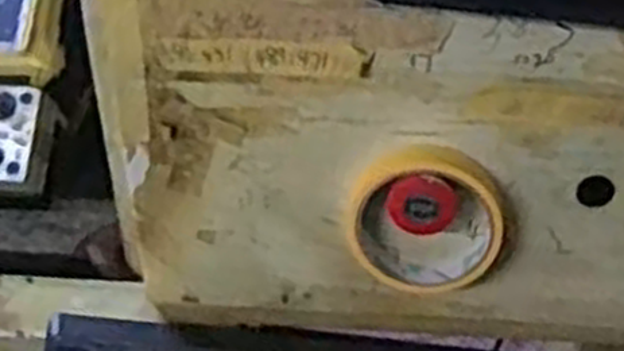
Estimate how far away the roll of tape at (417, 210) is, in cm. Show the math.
Edge pixels: (345, 218), (508, 220)
Actual size ≈ 9.5 cm
Size in the image = √((508 − 345)² + (220 − 218)²) = 163 px
Focal length ≈ 1050 px
Depth = focal length × actual size / size in the image = 1050 × 9.5 / 163 = 61.2 cm
